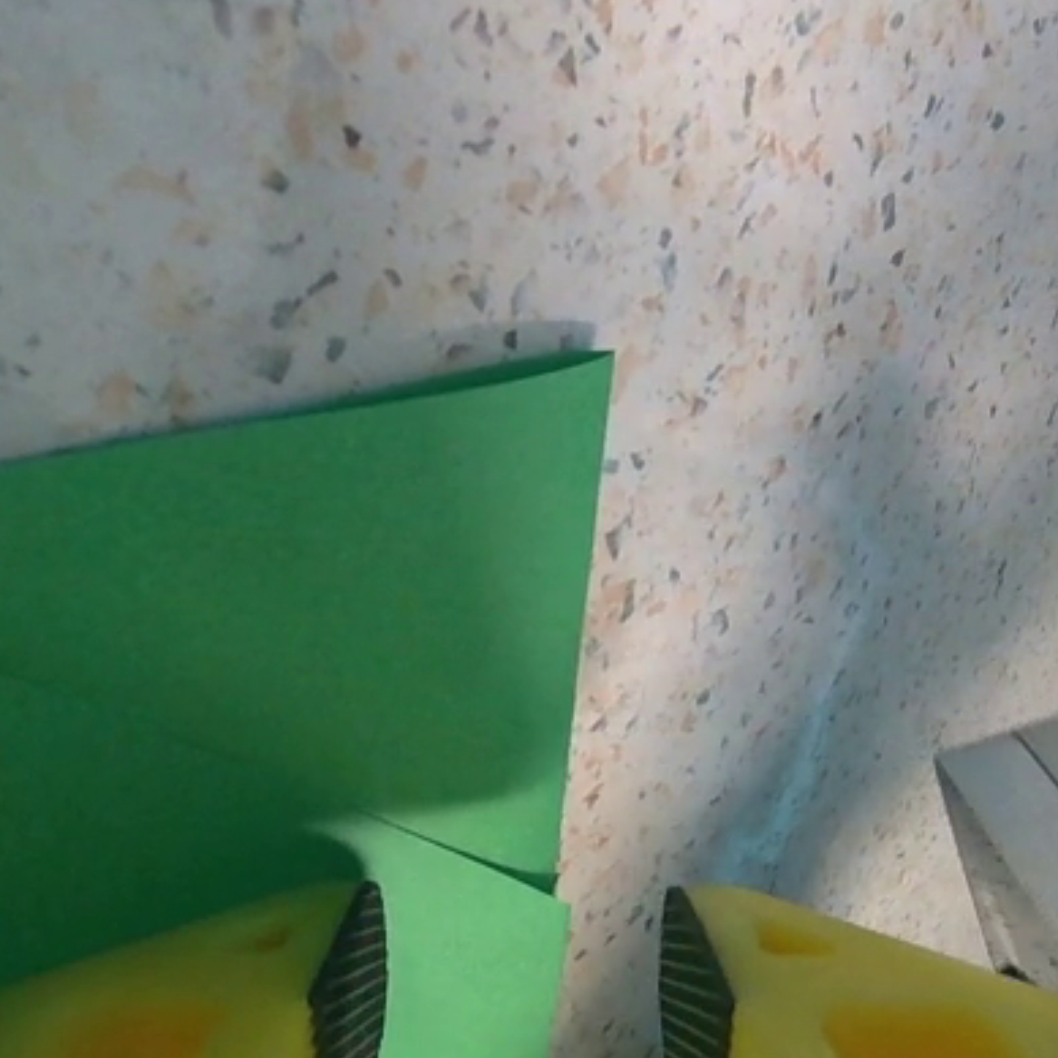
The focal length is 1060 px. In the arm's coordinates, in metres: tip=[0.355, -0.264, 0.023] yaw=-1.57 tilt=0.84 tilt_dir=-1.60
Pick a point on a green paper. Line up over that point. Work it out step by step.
Green paper: pixel (333, 599)
Going straight down, the gripper lands at: (437, 873)
Offset right in the picture ≈ -0.009 m
Offset up in the picture ≈ 0.033 m
Picture right, in the arm's axes = (cos(yaw), sin(yaw)) = (cos(-1.57), sin(-1.57)) = (0.001, -1.000)
Picture up, in the arm's axes = (-sin(yaw), cos(yaw)) = (1.000, 0.001)
Move = offset right × picture right + offset up × picture up = -0.009 × (0.001, -1.000) + 0.033 × (1.000, 0.001) = (0.033, 0.009) m
New position = tip + move = (0.355, -0.264) + (0.033, 0.009) = (0.388, -0.255) m
Length of the move = √(0.033² + 0.009²) = 0.034 m
Lined up before moving (within 0.02 m)? 0.034 ≥ 0.02, so no
